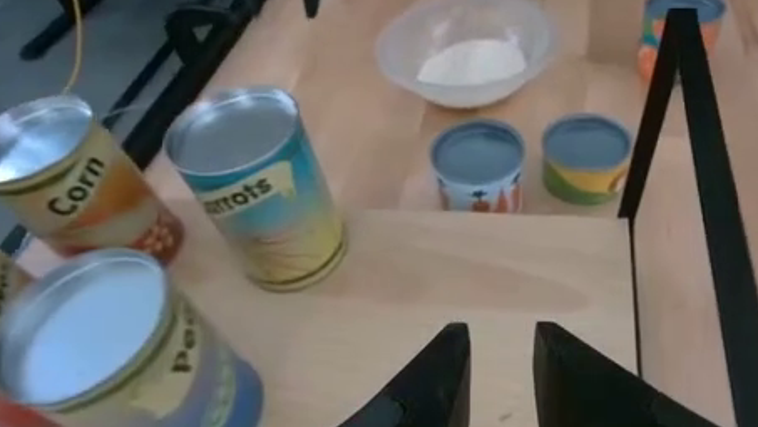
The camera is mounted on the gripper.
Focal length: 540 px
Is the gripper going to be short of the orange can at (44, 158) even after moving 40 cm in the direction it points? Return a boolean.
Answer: False
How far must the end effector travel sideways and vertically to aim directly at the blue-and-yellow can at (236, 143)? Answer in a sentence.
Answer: I'd say 11.4 cm to the left and 1.4 cm up.
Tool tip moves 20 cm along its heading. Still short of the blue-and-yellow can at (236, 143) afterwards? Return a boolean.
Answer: False
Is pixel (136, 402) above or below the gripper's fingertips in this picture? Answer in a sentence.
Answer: Pixel (136, 402) appears below the gripper's fingertips in the picture.
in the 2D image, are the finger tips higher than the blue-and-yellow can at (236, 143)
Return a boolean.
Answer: False.
